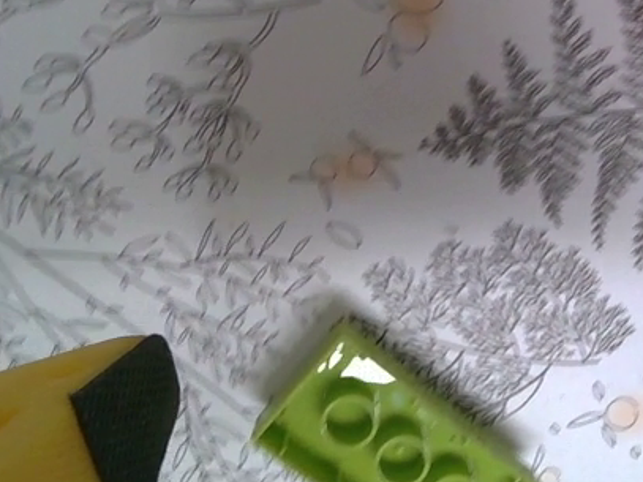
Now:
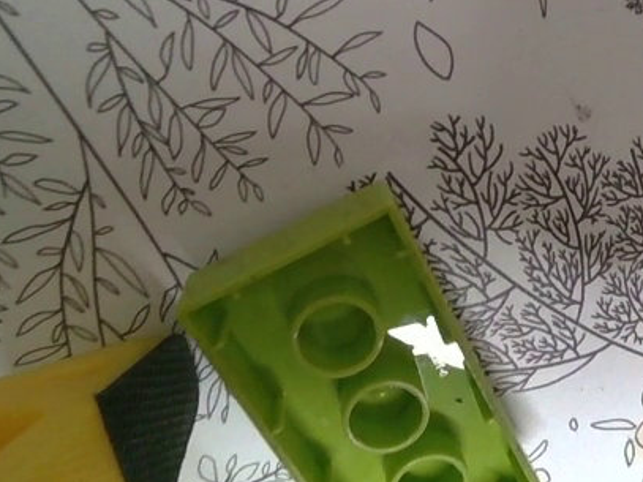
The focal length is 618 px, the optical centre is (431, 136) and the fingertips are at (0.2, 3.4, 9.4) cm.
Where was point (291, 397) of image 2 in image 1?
[349, 471]
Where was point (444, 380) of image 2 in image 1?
[436, 427]
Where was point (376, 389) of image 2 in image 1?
[395, 447]
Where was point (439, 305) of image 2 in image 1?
[407, 381]
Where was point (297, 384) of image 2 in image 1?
[346, 461]
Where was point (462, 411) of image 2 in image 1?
[458, 445]
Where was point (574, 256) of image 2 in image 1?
[494, 315]
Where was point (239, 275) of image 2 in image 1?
[279, 406]
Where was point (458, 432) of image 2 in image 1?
[463, 459]
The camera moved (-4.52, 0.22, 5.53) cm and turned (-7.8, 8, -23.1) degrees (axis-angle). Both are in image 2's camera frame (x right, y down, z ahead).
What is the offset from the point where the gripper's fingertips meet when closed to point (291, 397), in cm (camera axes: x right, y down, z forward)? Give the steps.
Same point in image 1: (349, 471)
Lens distortion: small
Without the rotation = (349, 471) rotated by (7.8, -8, 23.1) degrees = (160, 309)
Disparity in x = 160 - 291 = -131 px
Pixels from centre = 160 - 431 = -271 px
Depth = (focal length × move right - pixels from centre × move ahead) / disparity = (618 × (-4.52) - (-271) × 5.53) / (-131) = (-2793.36 - (-1498.63)) / (-131) = -1294.73 / (-131) = 9.9 cm
Right of the camera = (x - centre x) × depth / focal length = (291 - 431) × 9.9 / 618 = -2.2 cm
Down from the camera = (y - centre y) × depth / focal length = (397 - 136) × 9.9 / 618 = 4.2 cm
Offset = (right, down, depth) - fingertips = (-2.2, 4.2, 9.9) - (0.2, 3.4, 9.4) = (-2.4, 0.8, 0.5) cm
Between the fingers? maybe
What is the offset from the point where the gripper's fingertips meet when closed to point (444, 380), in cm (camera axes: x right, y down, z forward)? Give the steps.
Same point in image 1: (436, 427)
Lens distortion: small
Without the rotation = (436, 427) rotated by (7.8, -8, 23.1) degrees = (258, 299)
Disparity in x = 258 - 444 = -186 px
Pixels from centre = 258 - 431 = -173 px
Depth = (focal length × move right - pixels from centre × move ahead) / disparity = (618 × (-4.52) - (-173) × 5.53) / (-186) = (-2793.36 - (-956.69)) / (-186) = -1836.67 / (-186) = 9.9 cm
Right of the camera = (x - centre x) × depth / focal length = (444 - 431) × 9.9 / 618 = 0.2 cm
Down from the camera = (y - centre y) × depth / focal length = (380 - 136) × 9.9 / 618 = 3.9 cm
Offset = (right, down, depth) - fingertips = (0.2, 3.9, 9.9) - (0.2, 3.4, 9.4) = (0.0, 0.5, 0.5) cm
Between the fingers? yes
